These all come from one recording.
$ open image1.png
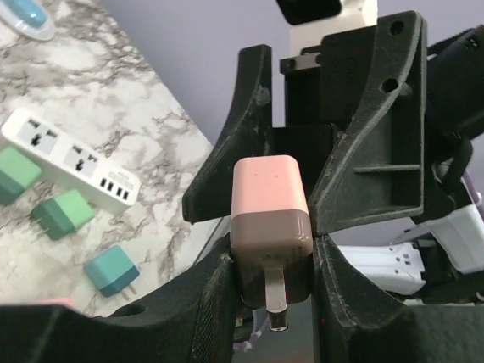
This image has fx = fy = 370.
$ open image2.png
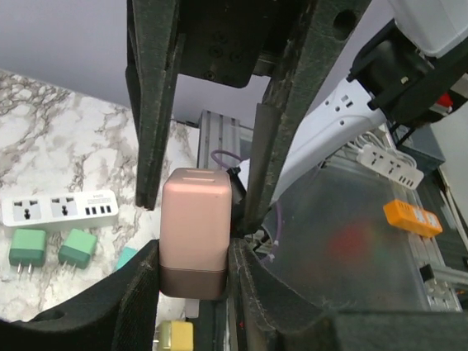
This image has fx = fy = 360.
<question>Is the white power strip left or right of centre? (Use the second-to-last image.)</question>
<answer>Left.</answer>
